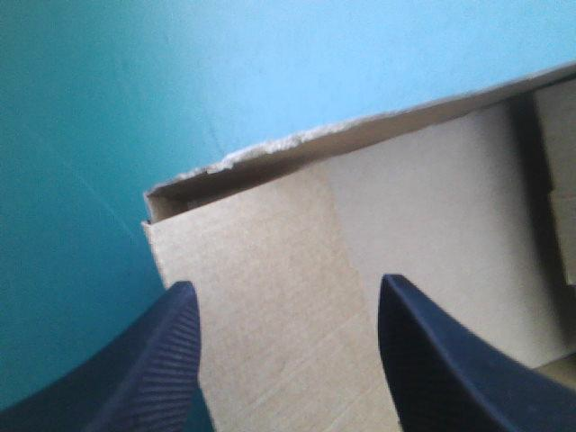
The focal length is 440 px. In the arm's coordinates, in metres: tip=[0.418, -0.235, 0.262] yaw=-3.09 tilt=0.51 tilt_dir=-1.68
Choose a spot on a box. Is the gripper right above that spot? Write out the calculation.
Box: pixel (477, 218)
Where the gripper would land: (265, 278)
Offset right in the image ≈ 0.146 m
Offset up in the image ≈ 0.037 m
Image right, in the arm's axes = (cos(yaw), sin(yaw)) = (cos(-3.09), sin(-3.09)) = (-0.999, -0.052)
Image up, in the arm's axes = (-sin(yaw), cos(yaw)) = (0.052, -0.999)
Move = offset right × image right + offset up × image up = 0.146 × (-0.999, -0.052) + 0.037 × (0.052, -0.999) = (-0.144, -0.045) m
Target = tip + move = (0.418, -0.235) + (-0.144, -0.045) = (0.274, -0.280) m
Length of the move = √((-0.144)² + (-0.045)²) = 0.151 m
Lined up (within 0.02 m)? 0.151 ≥ 0.02, so no
